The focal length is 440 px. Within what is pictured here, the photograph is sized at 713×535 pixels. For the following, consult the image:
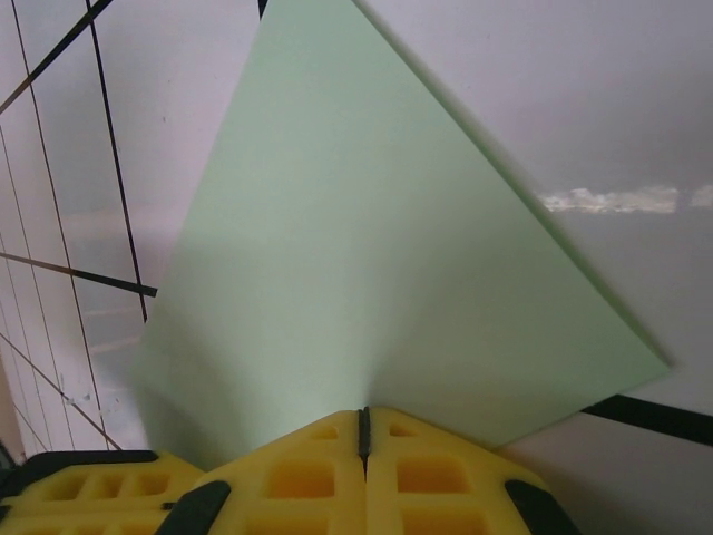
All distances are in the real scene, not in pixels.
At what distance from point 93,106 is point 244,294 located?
0.113 meters

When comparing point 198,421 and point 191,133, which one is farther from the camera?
point 198,421

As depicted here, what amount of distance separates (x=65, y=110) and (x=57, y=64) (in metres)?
0.019

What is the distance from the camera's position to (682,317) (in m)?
0.053

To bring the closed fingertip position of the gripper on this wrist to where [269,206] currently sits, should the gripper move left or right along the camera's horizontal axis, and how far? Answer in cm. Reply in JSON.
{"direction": "left", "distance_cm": 2.3}

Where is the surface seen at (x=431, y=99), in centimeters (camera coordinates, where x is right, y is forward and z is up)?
(1.2, 7.0, 2.8)

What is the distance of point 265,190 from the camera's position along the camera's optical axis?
4.13 inches

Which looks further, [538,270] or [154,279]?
[154,279]

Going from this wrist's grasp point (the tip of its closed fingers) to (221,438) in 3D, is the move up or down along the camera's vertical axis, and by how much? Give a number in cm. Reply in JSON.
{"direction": "down", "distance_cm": 2.3}

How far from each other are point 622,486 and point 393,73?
0.237 feet

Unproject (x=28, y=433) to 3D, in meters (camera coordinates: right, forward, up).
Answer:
(-0.389, 0.517, -0.191)

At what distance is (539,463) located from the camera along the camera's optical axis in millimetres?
70

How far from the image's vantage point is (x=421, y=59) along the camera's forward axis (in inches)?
2.75

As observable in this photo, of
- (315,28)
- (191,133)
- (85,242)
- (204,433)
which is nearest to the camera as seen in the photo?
(315,28)

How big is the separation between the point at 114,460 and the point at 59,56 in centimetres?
16.6

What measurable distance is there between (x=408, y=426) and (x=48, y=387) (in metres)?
0.392

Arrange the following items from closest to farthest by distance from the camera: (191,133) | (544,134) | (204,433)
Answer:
(544,134)
(191,133)
(204,433)

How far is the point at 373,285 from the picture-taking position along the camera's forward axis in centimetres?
8.7

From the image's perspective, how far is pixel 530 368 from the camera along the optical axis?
6.8 cm

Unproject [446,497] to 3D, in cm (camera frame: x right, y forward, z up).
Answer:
(1.2, 5.9, -3.1)

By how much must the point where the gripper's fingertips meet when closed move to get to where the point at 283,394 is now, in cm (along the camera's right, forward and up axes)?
(-2.1, 2.4, 0.2)

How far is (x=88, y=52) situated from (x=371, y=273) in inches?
6.00

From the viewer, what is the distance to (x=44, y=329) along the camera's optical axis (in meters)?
0.328

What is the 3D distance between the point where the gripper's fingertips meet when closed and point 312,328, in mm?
27

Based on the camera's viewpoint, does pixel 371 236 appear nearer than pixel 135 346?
Yes

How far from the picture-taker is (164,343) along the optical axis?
16.8cm

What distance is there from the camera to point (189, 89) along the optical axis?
0.119m
